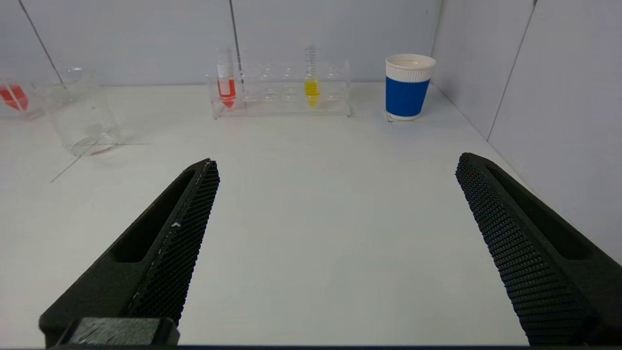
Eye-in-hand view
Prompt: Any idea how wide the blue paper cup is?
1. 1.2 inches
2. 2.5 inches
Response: 2

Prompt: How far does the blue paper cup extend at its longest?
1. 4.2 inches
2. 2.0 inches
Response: 1

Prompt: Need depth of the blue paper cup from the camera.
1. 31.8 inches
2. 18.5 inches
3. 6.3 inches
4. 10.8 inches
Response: 2

